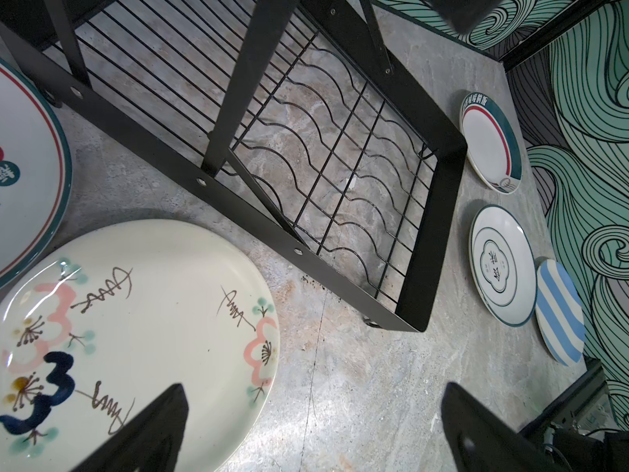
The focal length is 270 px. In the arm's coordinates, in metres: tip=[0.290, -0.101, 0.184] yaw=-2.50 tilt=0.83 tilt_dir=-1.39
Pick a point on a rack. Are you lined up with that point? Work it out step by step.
Rack: at (315, 154)
Spot straight below the gripper: (228, 347)
Gap right in the image ≈ 0.087 m
Gap up in the image ≈ 0.205 m
Image right, in the arm's axes = (cos(yaw), sin(yaw)) = (cos(-2.50), sin(-2.50)) = (-0.801, -0.598)
Image up, in the arm's axes = (-sin(yaw), cos(yaw)) = (0.598, -0.801)
Move = gap right × image right + gap up × image up = 0.087 × (-0.801, -0.598) + 0.205 × (0.598, -0.801) = (0.053, -0.216) m
New position = tip + move = (0.290, -0.101) + (0.053, -0.216) = (0.343, -0.317) m
Length of the move = √(0.053² + (-0.216)²) = 0.222 m
Lined up (within 0.02 m)? 0.222 ≥ 0.02, so no
